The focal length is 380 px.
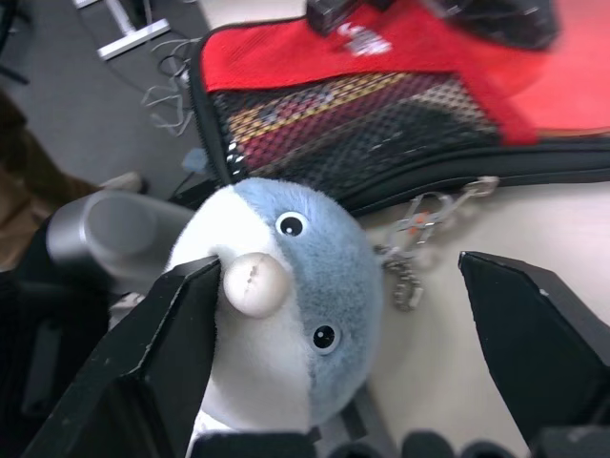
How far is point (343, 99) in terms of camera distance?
0.171 metres

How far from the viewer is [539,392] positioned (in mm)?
71

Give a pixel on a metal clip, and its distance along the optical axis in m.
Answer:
(419, 230), 0.146 m

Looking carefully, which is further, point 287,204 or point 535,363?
point 287,204

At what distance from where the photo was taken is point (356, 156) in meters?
0.157

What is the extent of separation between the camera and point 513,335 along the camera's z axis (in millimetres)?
80

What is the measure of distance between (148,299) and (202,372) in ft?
0.070

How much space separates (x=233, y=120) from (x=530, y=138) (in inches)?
5.01

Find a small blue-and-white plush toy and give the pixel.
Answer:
[287,315]

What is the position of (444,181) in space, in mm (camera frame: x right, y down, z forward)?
(59, -19, 152)

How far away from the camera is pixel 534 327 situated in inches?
2.87

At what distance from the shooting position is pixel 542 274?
7.8cm

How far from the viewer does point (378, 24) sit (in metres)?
0.188

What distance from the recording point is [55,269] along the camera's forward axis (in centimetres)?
29.9

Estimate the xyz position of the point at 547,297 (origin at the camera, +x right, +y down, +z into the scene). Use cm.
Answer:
(4.8, 1.3, 7.1)

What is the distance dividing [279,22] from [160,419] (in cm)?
19.1

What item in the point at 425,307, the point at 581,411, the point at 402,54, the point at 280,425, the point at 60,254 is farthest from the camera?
the point at 60,254

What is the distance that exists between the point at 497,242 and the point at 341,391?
0.281ft

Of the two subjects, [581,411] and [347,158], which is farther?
[347,158]
